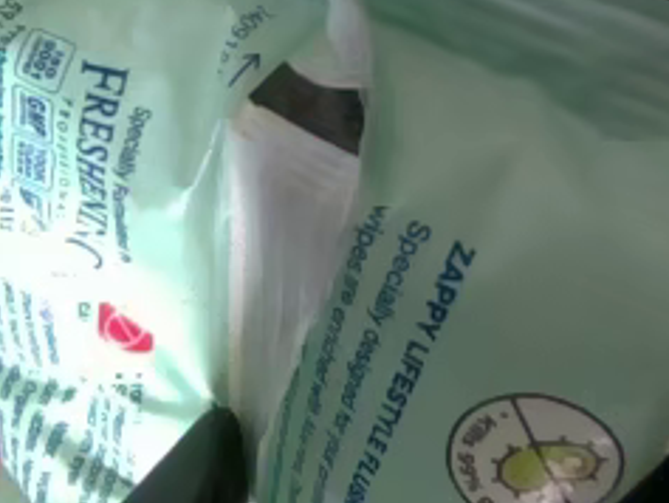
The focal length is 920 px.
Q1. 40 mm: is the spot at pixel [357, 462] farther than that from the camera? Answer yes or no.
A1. yes

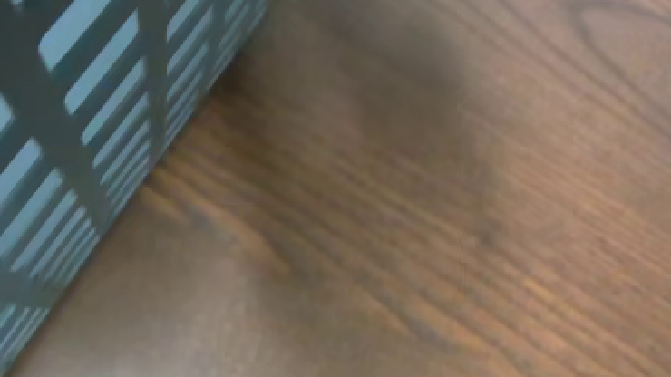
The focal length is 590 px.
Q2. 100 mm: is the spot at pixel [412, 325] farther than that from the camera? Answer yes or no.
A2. yes

